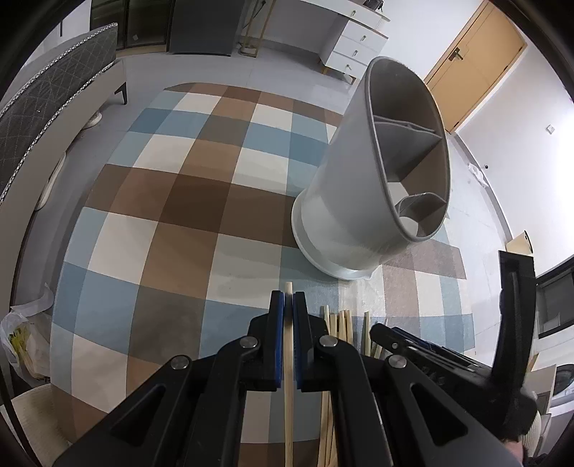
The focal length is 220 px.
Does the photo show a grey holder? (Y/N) Y
